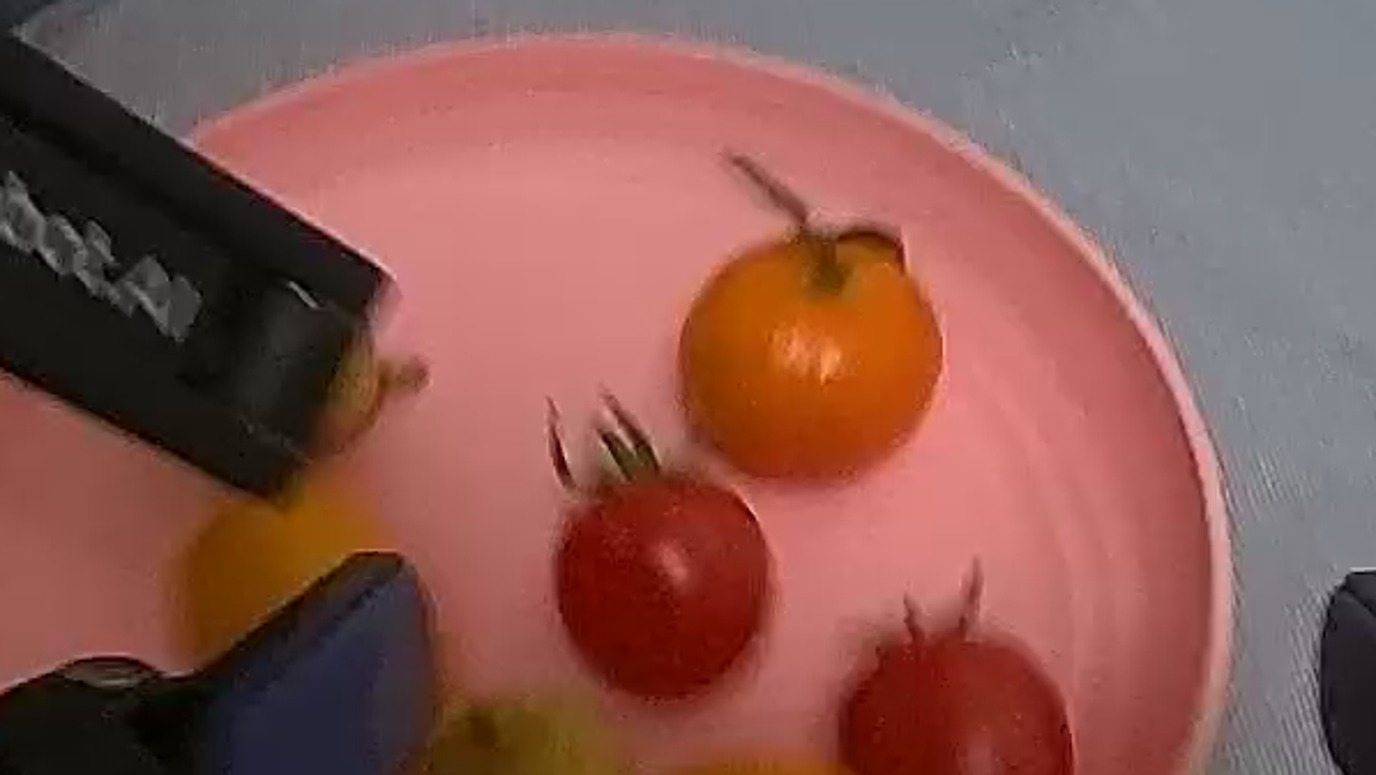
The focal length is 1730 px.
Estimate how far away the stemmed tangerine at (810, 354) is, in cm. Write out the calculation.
Physical span ≈ 4.0 cm
Edges: (775, 480), (848, 223)
Span in the image = sqrt((848 - 775)^2 + (480 - 223)^2) = 267 px
Depth = focal length * physical span / span in the image = 1730 * 4.0 / 267 = 25.9 cm
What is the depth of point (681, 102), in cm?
29.8
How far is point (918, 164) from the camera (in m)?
0.285
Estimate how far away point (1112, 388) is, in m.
0.255
